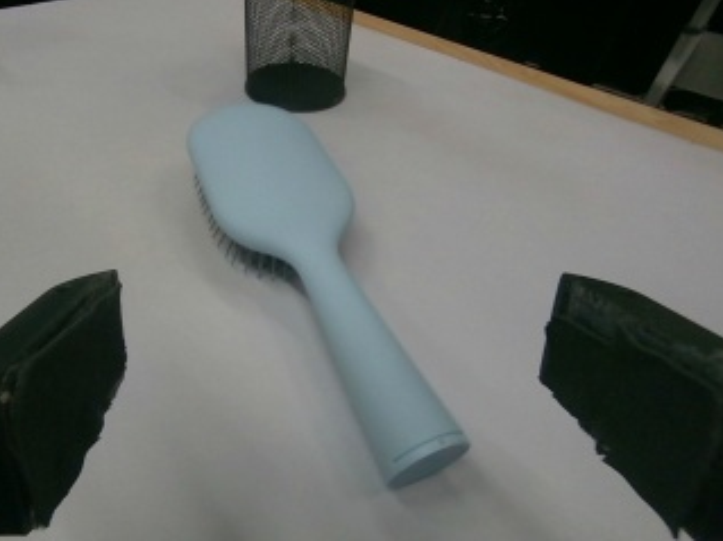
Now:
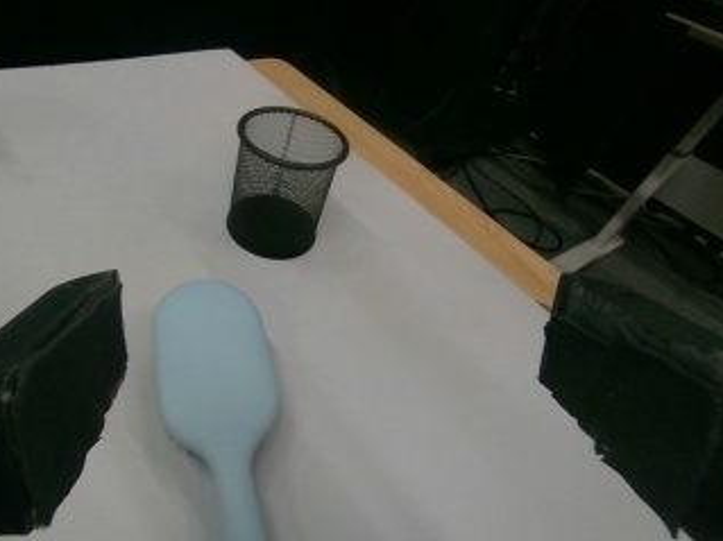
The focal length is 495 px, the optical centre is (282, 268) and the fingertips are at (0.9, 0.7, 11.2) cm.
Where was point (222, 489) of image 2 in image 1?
[310, 275]
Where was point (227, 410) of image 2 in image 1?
[296, 202]
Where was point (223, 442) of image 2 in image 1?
[300, 231]
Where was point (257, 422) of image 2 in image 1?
[334, 212]
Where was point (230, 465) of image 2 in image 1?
[314, 248]
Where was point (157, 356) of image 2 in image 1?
[199, 174]
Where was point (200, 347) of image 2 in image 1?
[248, 155]
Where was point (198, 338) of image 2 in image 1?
[243, 148]
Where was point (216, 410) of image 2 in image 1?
[282, 203]
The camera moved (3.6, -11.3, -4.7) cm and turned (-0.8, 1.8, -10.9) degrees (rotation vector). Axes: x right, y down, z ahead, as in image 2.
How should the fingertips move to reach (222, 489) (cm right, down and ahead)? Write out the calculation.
Match in image 1: (310, 275)
Lens distortion: small
Corrected for the turn = (310, 275) rotated by (0.8, -1.8, 10.9) degrees = (293, 272)
Parallax in y = 272 - 489 = -217 px
Pixels from centre = 272 - 268 = 4 px
Depth = (focal length * move down - pixels from centre * move ahead) / parallax = (495 * (-11.3) - 4 * (-4.7)) / (-217) = (-5593.5 - (-18.8)) / (-217) = -5574.7 / (-217) = 25.7 cm
Right of the camera = (x - centre x) * depth / focal length = (222 - 282) * 25.7 / 495 = -3.1 cm
Down from the camera = (y - centre y) * depth / focal length = (489 - 268) * 25.7 / 495 = 11.5 cm
Offset = (right, down, depth) - fingertips = (-3.1, 11.5, 25.7) - (0.9, 0.7, 11.2) = (-4.0, 10.8, 14.5) cm
Is that point where the fingertips would close? no
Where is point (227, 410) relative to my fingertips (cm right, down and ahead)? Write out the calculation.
Match in image 1: (296, 202)
Lens distortion: small
Corrected for the turn = (296, 202) rotated by (0.8, -1.8, 10.9) degrees = (293, 197)
Parallax in y = 197 - 410 = -213 px
Pixels from centre = 197 - 268 = -71 px
Depth = (focal length * move down - pixels from centre * move ahead) / parallax = (495 * (-11.3) - (-71) * (-4.7)) / (-213) = (-5593.5 - 333.7) / (-213) = -5927.2 / (-213) = 27.8 cm
Right of the camera = (x - centre x) * depth / focal length = (227 - 282) * 27.8 / 495 = -3.1 cm
Down from the camera = (y - centre y) * depth / focal length = (410 - 268) * 27.8 / 495 = 8.0 cm
Offset = (right, down, depth) - fingertips = (-3.1, 8.0, 27.8) - (0.9, 0.7, 11.2) = (-4.0, 7.3, 16.6) cm
Is that point where the fingertips would close? no
